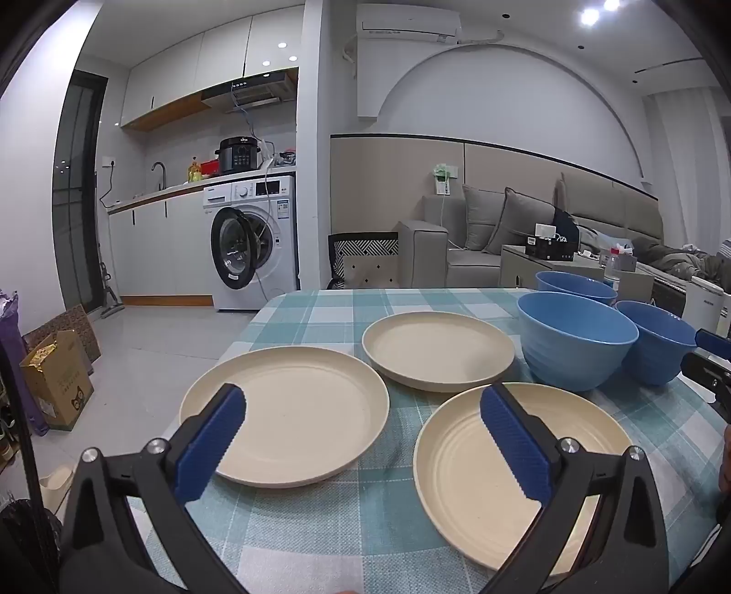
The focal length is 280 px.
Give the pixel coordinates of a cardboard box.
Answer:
(57,379)

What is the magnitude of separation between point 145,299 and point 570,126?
4144 mm

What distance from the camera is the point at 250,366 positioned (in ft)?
1.002

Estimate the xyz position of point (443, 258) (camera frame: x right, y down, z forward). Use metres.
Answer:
(0.415, -0.235, 1.394)

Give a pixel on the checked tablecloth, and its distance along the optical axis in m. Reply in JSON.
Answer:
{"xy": [320, 315], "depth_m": 0.500}

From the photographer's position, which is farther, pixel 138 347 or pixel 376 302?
pixel 138 347

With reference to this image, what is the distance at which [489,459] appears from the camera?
18.4 cm

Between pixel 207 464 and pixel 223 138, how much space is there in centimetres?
262.0

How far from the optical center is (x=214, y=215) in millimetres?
1514

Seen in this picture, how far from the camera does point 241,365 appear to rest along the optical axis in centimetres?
30.0

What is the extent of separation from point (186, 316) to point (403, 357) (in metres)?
1.831

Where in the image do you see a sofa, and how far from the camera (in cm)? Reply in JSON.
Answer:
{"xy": [474, 260], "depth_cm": 151.7}

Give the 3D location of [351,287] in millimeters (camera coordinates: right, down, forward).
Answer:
(-94, -134, 2227)

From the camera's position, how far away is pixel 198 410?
0.226m

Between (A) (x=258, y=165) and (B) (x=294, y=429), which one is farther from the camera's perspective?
(A) (x=258, y=165)

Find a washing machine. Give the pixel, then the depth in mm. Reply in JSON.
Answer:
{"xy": [254, 238], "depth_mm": 1359}

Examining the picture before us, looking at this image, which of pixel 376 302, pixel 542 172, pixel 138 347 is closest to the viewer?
pixel 376 302

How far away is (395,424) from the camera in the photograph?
9.65 inches

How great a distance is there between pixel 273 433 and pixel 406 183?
2080mm

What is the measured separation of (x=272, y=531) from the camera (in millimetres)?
134

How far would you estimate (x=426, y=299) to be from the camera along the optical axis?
22.91 inches
